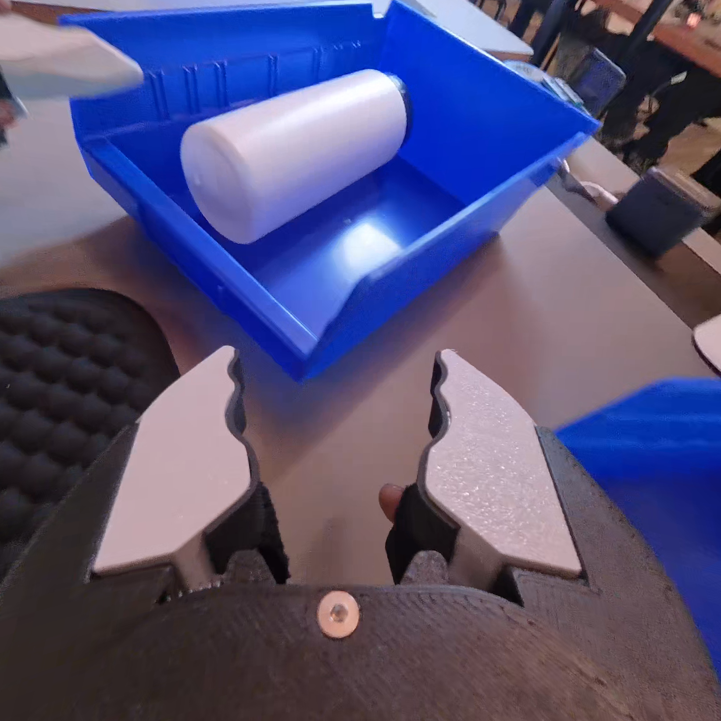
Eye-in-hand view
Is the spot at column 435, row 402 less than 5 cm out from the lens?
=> no
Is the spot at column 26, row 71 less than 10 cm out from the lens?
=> no
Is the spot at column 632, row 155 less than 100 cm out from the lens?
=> no
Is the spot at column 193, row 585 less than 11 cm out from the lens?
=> yes
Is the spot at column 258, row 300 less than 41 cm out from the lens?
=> yes
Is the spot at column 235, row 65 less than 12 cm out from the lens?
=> no
